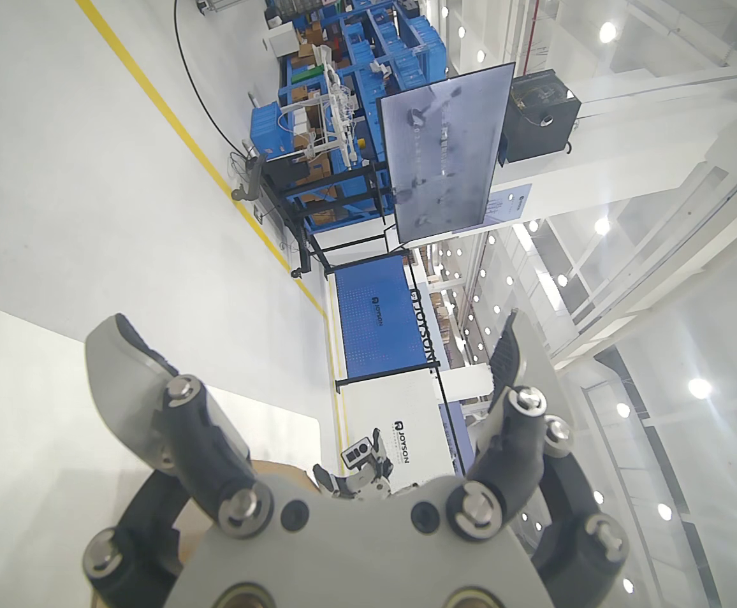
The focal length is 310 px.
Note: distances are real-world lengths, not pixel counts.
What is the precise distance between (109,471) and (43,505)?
0.06 meters

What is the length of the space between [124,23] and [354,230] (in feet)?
7.99

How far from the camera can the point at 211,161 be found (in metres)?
1.78

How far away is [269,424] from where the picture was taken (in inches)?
23.48

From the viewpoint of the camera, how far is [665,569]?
3.78m

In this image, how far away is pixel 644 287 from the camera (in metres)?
3.59

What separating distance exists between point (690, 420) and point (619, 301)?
5.444ft

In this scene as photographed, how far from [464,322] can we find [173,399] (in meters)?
6.10

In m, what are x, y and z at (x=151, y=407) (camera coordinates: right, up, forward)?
(-0.057, -0.027, 0.077)

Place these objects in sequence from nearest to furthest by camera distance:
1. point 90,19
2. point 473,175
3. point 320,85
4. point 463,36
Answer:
point 90,19 → point 473,175 → point 320,85 → point 463,36

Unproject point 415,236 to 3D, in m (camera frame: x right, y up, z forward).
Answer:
(0.444, 0.630, 2.874)

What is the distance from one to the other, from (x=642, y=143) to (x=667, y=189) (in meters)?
0.84

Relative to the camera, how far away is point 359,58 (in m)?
3.08

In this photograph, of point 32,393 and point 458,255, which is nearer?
point 32,393

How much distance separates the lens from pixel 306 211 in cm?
274.1

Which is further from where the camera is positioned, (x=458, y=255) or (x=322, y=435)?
(x=458, y=255)

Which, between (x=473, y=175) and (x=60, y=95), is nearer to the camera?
(x=60, y=95)

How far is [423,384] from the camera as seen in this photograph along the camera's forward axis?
3.15 metres

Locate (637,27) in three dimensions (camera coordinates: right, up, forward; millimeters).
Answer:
(2645, 2704, 2677)

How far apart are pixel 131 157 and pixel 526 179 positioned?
10.065 ft

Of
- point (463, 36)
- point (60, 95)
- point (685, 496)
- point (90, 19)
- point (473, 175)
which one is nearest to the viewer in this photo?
point (60, 95)

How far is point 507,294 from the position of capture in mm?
5914

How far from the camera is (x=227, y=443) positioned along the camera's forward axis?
0.241ft
